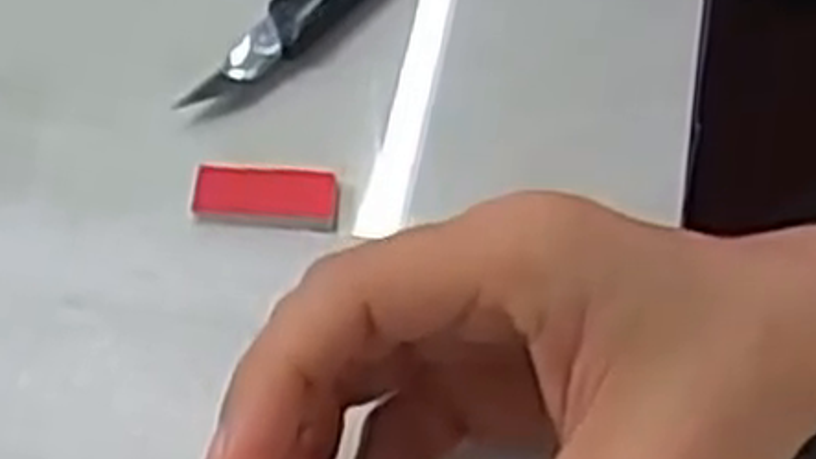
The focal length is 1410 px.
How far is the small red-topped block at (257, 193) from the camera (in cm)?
33.9
